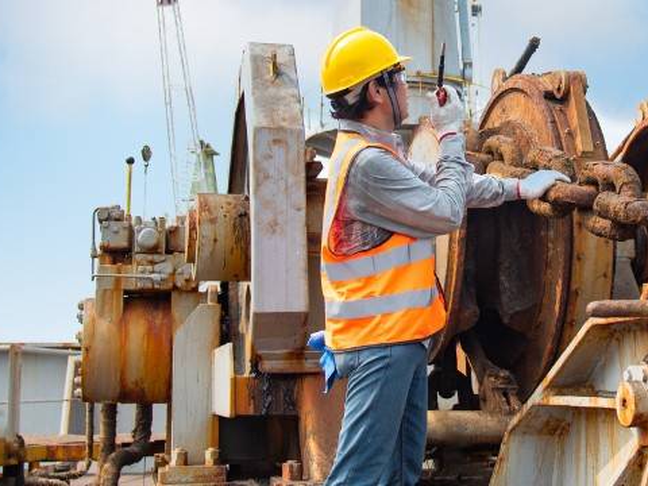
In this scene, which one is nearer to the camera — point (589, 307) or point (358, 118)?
point (589, 307)

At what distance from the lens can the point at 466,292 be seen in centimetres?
550

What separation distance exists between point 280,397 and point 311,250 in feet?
2.19

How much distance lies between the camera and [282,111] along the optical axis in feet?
16.5

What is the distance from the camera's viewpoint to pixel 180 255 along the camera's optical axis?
271 inches

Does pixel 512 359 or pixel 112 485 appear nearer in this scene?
pixel 512 359

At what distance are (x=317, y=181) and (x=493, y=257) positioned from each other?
2.74ft

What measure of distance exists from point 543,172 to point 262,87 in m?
1.46

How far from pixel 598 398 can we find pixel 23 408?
44.7 feet

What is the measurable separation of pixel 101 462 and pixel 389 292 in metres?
4.21

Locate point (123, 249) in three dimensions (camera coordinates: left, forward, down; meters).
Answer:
(1.04, 6.94, 0.03)

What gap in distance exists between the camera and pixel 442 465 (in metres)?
5.63

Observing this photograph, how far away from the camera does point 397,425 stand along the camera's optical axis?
11.3 ft

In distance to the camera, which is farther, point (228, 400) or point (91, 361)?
point (91, 361)

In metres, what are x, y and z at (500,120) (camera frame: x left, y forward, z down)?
(-0.83, 6.05, -0.58)

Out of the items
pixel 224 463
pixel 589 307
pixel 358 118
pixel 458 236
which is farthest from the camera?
pixel 224 463

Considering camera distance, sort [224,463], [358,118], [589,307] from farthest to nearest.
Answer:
[224,463], [358,118], [589,307]

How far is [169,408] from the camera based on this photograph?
6.54 meters

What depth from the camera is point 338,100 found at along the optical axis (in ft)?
12.0

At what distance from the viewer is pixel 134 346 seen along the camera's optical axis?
6.78 metres

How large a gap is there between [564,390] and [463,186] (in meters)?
0.64

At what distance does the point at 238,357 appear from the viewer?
580 cm

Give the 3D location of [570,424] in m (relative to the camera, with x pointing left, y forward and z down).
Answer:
(-0.71, 3.69, 0.53)
